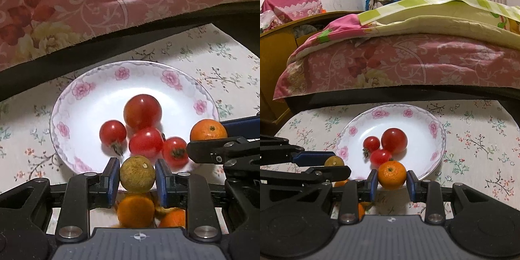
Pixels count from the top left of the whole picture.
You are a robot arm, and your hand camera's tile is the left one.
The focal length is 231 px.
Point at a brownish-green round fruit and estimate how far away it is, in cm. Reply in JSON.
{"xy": [136, 172], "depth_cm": 14.4}
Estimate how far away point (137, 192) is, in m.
0.146
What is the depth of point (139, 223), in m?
0.178
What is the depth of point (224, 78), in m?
0.340
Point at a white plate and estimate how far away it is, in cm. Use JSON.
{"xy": [85, 100], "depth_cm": 28.3}
